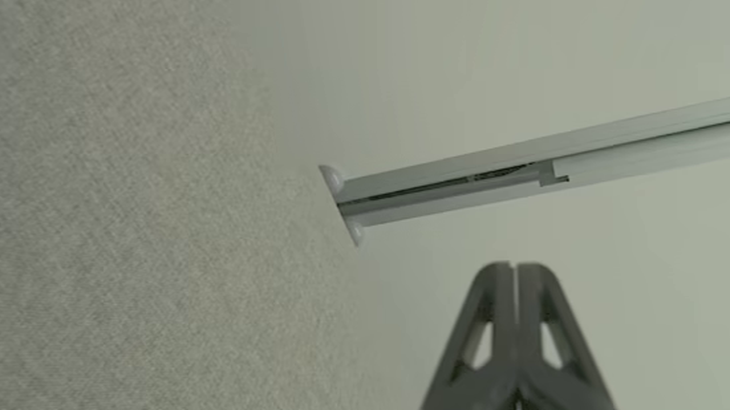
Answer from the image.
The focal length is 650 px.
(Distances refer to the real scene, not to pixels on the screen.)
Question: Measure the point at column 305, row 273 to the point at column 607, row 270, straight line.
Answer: I get 21.3 inches.

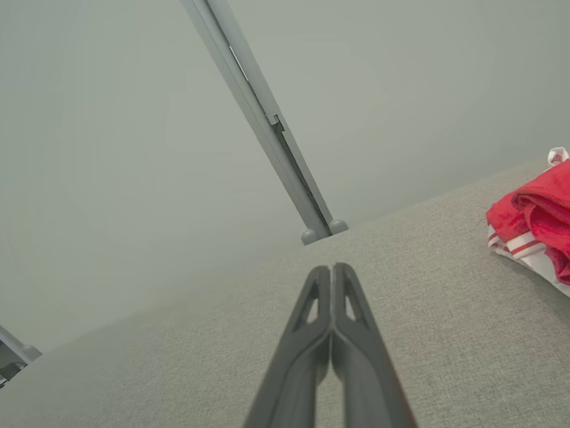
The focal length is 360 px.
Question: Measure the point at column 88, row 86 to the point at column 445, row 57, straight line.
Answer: I get 27.6 inches.

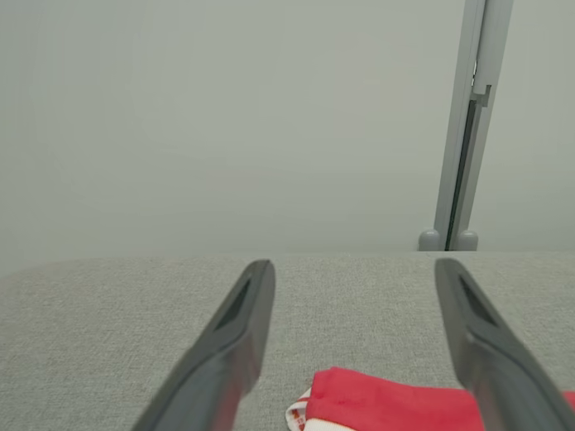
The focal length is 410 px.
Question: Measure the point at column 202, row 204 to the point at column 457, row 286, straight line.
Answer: I get 28.0 inches.

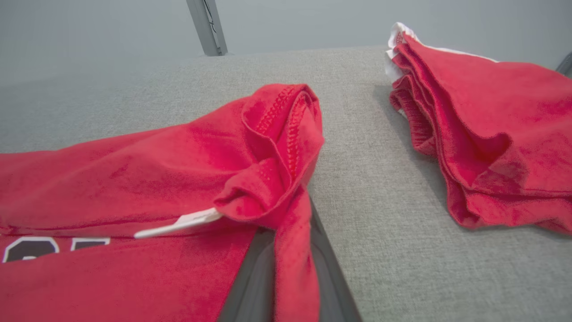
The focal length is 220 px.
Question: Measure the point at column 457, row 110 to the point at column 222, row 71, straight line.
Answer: I get 9.6 inches.

